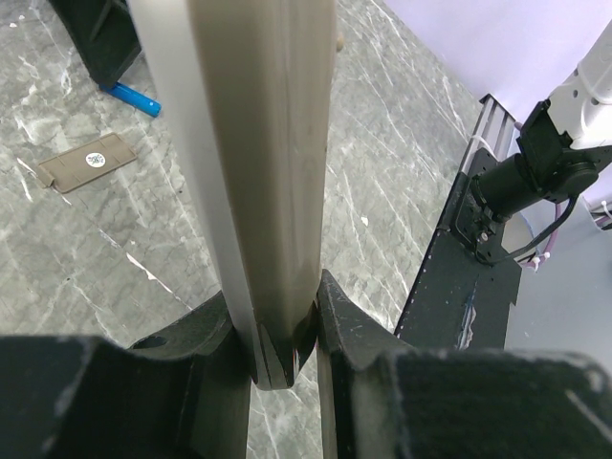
Operator: At what distance from the camera does the point at (111,51) appear? Round it.
Robot: Roughly 0.23 meters.
Operator: what depth is the point at (586,268) at
Round it.
Robot: Roughly 0.56 meters.
Operator: I'd like the distance from the camera to the point at (401,157). Round it.
Robot: Roughly 0.43 meters.
Operator: Please tell me the depth of the point at (473,313) as seen from the camera. Round it.
Robot: Roughly 0.37 meters.
